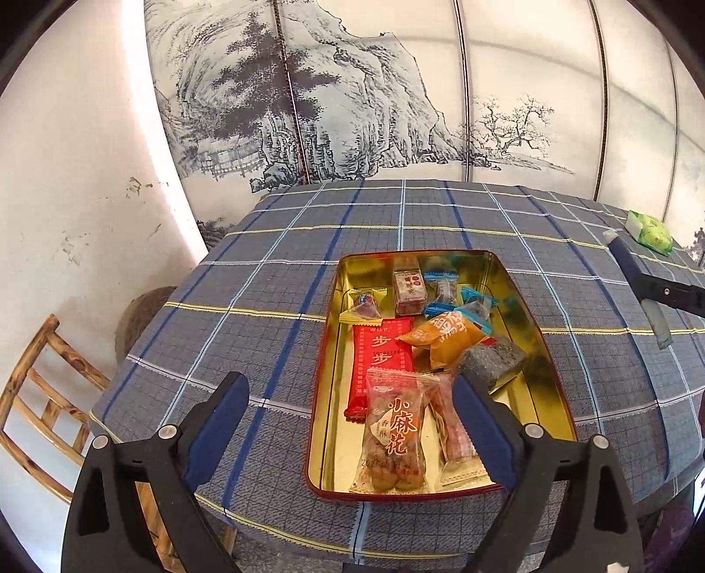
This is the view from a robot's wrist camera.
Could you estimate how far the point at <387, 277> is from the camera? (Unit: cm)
Approximately 31.1cm
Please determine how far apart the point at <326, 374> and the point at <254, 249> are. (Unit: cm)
Approximately 31.9cm
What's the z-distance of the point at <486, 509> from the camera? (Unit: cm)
Approximately 13.0cm
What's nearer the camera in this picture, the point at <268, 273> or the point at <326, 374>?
The point at <326, 374>
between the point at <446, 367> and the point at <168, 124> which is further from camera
The point at <168, 124>
